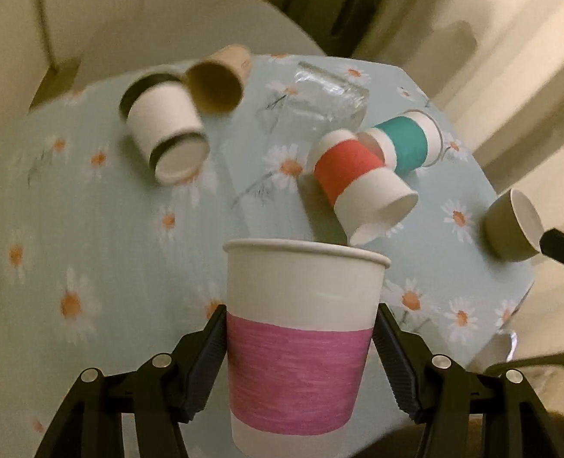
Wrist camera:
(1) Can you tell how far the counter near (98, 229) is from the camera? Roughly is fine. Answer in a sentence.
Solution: It's about 20 cm away.
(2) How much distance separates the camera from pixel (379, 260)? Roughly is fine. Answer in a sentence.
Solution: I'd estimate 9 cm.
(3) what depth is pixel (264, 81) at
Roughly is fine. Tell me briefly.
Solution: 32 cm or so.
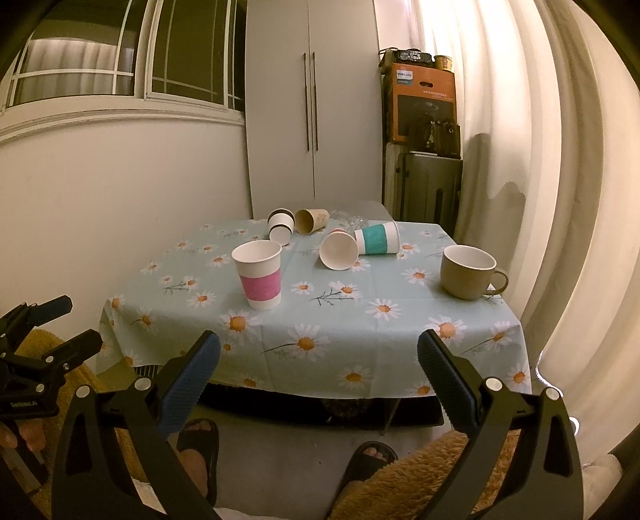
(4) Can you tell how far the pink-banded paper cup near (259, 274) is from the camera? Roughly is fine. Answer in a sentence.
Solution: It's about 33 cm away.
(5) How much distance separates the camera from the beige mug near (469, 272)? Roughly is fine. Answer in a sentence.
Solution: I'd estimate 33 cm.
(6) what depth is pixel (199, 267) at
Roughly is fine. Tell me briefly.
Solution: 51 cm or so.
